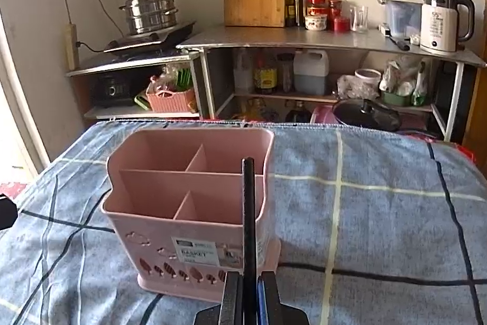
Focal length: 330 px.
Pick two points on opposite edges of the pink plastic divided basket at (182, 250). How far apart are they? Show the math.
Physical span ≈ 17.0 cm
Opposite edges: (187, 128), (194, 298)
Span in pixels = √((194 - 187)² + (298 - 128)²) = 170 px
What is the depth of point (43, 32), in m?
1.150
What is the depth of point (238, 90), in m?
1.570
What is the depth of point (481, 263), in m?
0.294
